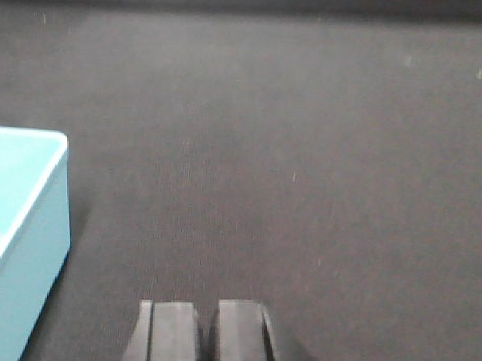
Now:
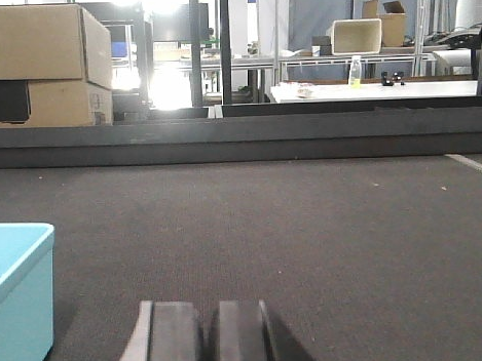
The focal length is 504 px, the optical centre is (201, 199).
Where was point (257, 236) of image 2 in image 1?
[274, 125]
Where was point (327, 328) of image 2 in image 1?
[334, 251]
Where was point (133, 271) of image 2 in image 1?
[145, 161]
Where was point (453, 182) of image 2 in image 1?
out of view
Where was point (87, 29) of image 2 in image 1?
out of view
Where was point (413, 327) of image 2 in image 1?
[418, 256]
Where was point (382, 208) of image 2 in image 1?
[410, 97]
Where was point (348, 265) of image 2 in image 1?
[365, 172]
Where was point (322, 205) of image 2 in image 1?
[346, 87]
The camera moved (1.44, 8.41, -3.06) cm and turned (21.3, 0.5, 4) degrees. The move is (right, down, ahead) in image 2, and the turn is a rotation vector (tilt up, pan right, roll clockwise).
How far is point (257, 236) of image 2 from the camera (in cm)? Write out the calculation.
Same point in image 1: (274, 125)
Lens distortion: small
Corrected for the turn = (274, 125) rotated by (-21.3, -0.5, -4) degrees = (272, 310)
Disparity in y = 310 - 236 = 74 px
Pixels from centre = 310 - 199 = 111 px
Depth = (focal length * move down - pixels from centre * move ahead) / disparity = (504 * 8.41 - 111 * (-3.06)) / 74 = (4238.64 - (-339.66)) / 74 = 4578.3 / 74 = 61.9 cm
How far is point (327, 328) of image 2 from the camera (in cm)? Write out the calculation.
Same point in image 1: (334, 251)
Lens distortion: small
Corrected for the turn = (334, 251) rotated by (-21.3, -0.5, -4) degrees = (355, 446)
Disparity in y = 446 - 328 = 118 px
Pixels from centre = 446 - 199 = 247 px
Depth = (focal length * move down - pixels from centre * move ahead) / disparity = (504 * 8.41 - 247 * (-3.06)) / 118 = (4238.64 - (-755.82)) / 118 = 4994.46 / 118 = 42.3 cm
